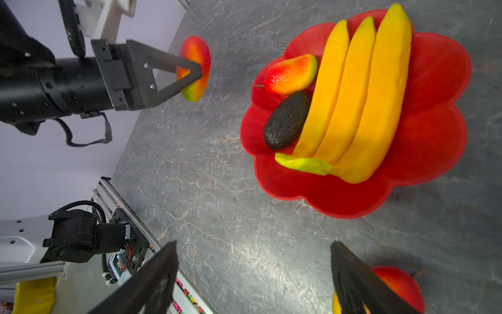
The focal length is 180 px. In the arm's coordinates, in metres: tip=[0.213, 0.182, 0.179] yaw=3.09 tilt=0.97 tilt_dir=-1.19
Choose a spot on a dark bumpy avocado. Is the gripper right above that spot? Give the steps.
Dark bumpy avocado: at (283, 128)
Spot straight below the gripper: (319, 236)
Error right in the picture ≈ -0.019 m
Error up in the picture ≈ 0.131 m
Picture right, in the arm's axes = (cos(yaw), sin(yaw)) = (cos(3.09), sin(3.09)) = (-0.999, 0.052)
Picture up, in the arm's axes = (-sin(yaw), cos(yaw)) = (-0.052, -0.999)
Move = error right × picture right + error up × picture up = -0.019 × (-0.999, 0.052) + 0.131 × (-0.052, -0.999) = (0.012, -0.132) m
New position = tip + move = (0.213, 0.182) + (0.012, -0.132) = (0.225, 0.050) m
Distance to move = √(0.012² + (-0.132)²) = 0.133 m
Lined up (within 0.02 m)? 0.133 ≥ 0.02, so no
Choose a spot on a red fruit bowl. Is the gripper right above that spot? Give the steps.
Red fruit bowl: at (427, 146)
Spot straight below the gripper: (319, 236)
Error right in the picture ≈ 0.120 m
Error up in the picture ≈ 0.077 m
Picture right, in the arm's axes = (cos(yaw), sin(yaw)) = (cos(3.09), sin(3.09)) = (-0.999, 0.052)
Picture up, in the arm's axes = (-sin(yaw), cos(yaw)) = (-0.052, -0.999)
Move = error right × picture right + error up × picture up = 0.120 × (-0.999, 0.052) + 0.077 × (-0.052, -0.999) = (-0.124, -0.071) m
New position = tip + move = (0.213, 0.182) + (-0.124, -0.071) = (0.089, 0.111) m
Distance to move = √((-0.124)² + (-0.071)²) = 0.143 m
Lined up (within 0.02 m)? 0.143 ≥ 0.02, so no
